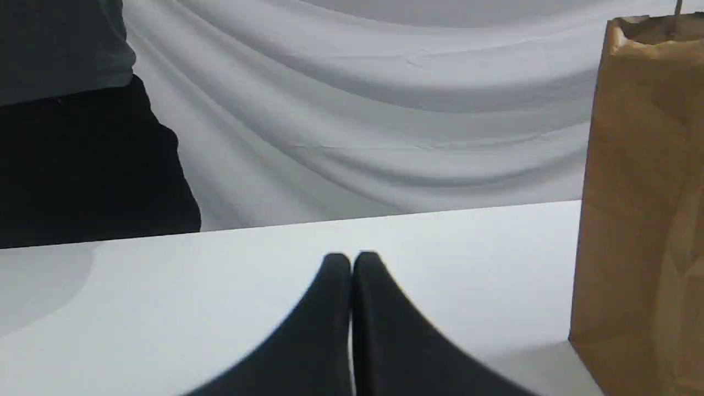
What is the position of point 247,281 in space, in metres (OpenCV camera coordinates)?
(-0.115, 0.131, 0.577)

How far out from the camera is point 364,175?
1390mm

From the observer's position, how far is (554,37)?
48.99 inches

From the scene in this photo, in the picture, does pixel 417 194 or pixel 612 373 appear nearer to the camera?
pixel 612 373

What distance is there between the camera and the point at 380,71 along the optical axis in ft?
4.19

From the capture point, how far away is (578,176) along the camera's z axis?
1.44 metres

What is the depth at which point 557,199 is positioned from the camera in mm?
1476

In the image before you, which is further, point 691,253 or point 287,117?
point 287,117

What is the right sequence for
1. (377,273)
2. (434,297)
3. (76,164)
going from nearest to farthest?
(377,273), (434,297), (76,164)

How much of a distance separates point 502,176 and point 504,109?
207 mm

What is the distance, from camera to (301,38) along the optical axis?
125.4 centimetres

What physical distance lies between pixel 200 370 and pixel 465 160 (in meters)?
1.07

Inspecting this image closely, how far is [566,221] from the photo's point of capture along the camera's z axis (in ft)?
2.16

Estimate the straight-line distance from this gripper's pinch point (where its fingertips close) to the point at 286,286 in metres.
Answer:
0.46

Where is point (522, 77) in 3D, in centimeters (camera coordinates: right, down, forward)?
(45.3, -23.7, 128.1)

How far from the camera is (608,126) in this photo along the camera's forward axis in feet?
1.16

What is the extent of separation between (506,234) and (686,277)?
0.34 meters

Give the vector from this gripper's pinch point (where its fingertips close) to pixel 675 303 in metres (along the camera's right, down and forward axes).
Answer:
(0.203, 0.054, 0.189)

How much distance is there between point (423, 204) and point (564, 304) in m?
0.95

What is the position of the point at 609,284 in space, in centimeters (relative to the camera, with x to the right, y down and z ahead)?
(19.7, 8.6, 37.4)

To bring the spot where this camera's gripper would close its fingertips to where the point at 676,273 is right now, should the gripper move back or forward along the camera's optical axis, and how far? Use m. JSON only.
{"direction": "forward", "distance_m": 0.189}

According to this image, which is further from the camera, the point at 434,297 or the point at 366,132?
the point at 366,132

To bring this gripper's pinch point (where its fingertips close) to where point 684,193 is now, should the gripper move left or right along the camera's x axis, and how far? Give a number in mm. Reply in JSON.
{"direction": "right", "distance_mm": 207}

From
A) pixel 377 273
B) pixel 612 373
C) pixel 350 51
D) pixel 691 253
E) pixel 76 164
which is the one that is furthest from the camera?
pixel 350 51

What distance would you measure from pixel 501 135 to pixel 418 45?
0.34 m

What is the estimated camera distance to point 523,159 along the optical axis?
139.9 cm

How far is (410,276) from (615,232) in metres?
0.25
